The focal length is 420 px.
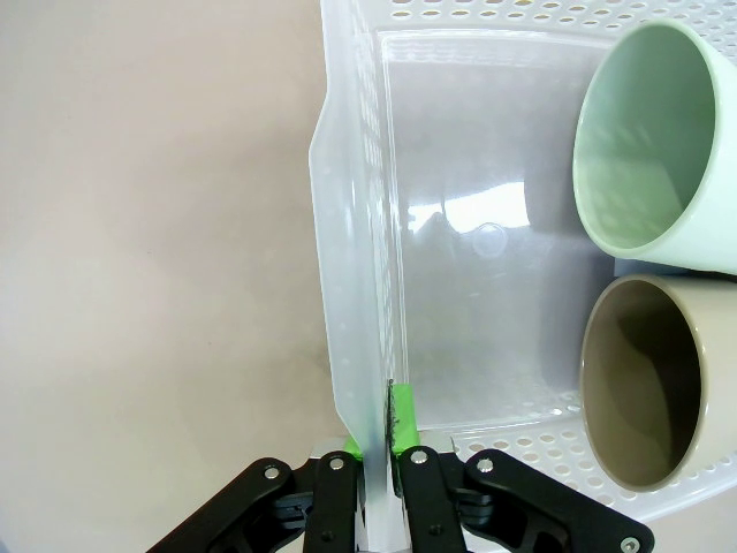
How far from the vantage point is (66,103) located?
0.16m

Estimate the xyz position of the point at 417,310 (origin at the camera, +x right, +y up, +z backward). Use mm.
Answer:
(21, -12, -179)

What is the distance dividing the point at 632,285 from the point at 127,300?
0.759 feet

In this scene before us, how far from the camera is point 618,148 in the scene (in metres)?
0.15

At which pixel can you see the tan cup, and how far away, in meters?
(651, 386), 0.158 meters

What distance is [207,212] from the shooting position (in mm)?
175

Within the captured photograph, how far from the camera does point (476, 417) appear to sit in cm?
19.1

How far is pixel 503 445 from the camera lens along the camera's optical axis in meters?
0.18

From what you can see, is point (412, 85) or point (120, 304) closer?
point (412, 85)

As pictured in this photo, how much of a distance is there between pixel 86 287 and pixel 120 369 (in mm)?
48

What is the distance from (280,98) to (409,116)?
5.5 centimetres

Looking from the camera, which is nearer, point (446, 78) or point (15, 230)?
point (446, 78)

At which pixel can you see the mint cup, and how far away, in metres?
[656, 151], 0.141 metres

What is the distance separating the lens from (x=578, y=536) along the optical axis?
67 mm

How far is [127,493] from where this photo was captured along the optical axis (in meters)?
0.22

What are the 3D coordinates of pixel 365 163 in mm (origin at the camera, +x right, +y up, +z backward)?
(-1, 30, -103)

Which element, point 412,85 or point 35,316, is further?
point 35,316

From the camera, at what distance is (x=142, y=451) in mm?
210

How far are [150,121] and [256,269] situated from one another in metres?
0.09
